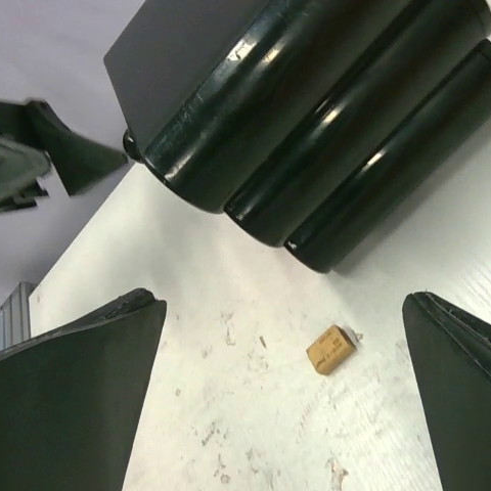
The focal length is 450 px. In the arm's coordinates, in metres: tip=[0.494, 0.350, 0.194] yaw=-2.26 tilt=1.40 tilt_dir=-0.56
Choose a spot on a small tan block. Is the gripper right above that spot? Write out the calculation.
Small tan block: at (327, 352)
Going straight down, the gripper lands at: (453, 382)
Error right in the picture: about -0.084 m
Error up in the picture: about 0.029 m
Picture right, in the arm's axes = (cos(yaw), sin(yaw)) = (cos(-2.26), sin(-2.26)) = (-0.636, -0.772)
Picture up, in the arm's axes = (-sin(yaw), cos(yaw)) = (0.772, -0.636)
Move = error right * picture right + error up * picture up = -0.084 * (-0.636, -0.772) + 0.029 * (0.772, -0.636) = (0.076, 0.046) m
Goal = tip + move = (0.494, 0.350) + (0.076, 0.046) = (0.570, 0.396) m
Length of the move = sqrt(0.076^2 + 0.046^2) = 0.089 m
Lined up (within 0.02 m)? 0.089 >= 0.02, so no
